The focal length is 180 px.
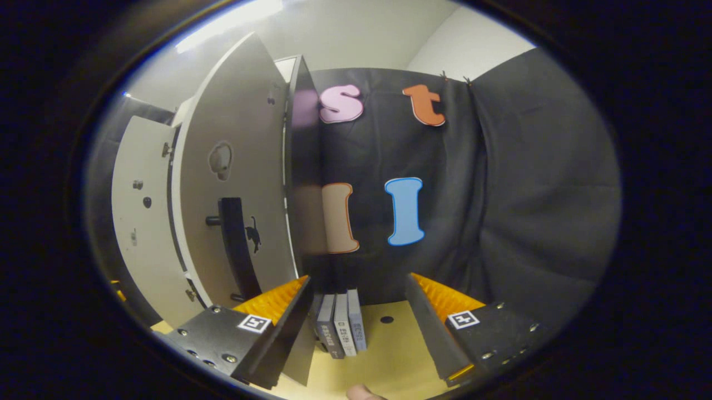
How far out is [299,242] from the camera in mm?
367

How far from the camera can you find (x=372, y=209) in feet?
2.330

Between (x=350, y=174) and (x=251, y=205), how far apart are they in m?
0.495

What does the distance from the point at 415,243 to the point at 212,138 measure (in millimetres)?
780

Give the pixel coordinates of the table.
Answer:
(389, 356)

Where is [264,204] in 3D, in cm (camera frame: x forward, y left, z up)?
(27.8, 16.0, -0.1)

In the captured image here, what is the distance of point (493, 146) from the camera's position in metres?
0.621

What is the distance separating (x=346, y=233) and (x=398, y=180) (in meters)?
0.319

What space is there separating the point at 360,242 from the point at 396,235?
15.4cm

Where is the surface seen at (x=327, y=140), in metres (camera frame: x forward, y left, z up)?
(0.679, 0.119, 0.293)

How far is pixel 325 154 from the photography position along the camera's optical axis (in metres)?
0.683

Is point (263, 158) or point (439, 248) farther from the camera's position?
point (439, 248)

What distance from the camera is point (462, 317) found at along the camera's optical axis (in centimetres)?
6.3

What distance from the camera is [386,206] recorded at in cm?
71.1

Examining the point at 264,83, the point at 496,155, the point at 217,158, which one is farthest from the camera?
the point at 496,155

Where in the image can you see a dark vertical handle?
[236, 244]

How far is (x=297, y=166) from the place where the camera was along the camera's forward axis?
1.299ft

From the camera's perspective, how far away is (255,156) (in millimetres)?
252

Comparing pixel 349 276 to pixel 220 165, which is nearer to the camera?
pixel 220 165
